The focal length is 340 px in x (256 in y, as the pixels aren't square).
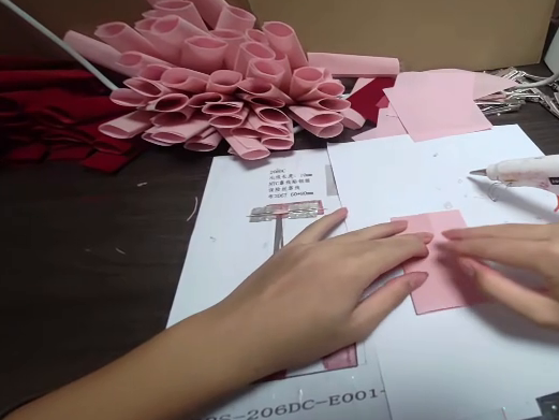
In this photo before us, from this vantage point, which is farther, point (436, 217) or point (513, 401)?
point (436, 217)

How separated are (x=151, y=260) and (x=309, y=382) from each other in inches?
6.41

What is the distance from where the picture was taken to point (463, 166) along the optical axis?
0.285 meters

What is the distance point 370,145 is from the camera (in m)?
0.334

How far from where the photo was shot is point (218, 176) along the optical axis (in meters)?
0.357

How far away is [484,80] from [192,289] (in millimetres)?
390

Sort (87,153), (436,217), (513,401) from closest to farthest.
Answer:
(513,401) → (436,217) → (87,153)

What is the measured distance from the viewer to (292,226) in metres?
0.294

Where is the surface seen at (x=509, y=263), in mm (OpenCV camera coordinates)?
(116, 39, 154)

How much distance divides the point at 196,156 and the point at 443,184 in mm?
235

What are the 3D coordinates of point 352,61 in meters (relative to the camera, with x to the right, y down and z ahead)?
(0.074, -0.218, 0.370)

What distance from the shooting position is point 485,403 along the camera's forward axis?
172mm

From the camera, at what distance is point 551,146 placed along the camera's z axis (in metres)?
0.277

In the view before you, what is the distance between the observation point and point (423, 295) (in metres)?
0.221

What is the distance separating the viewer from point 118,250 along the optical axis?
32.1 centimetres

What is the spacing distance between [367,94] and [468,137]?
131 mm

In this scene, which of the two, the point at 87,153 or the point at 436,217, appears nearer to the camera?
the point at 436,217

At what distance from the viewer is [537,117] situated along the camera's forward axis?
1.008 feet

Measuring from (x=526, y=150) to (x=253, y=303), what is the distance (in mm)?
296

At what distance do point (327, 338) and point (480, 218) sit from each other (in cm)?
16.3

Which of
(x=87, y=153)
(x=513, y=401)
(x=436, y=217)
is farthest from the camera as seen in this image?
(x=87, y=153)

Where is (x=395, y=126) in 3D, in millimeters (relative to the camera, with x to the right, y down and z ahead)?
(113, -115, 337)
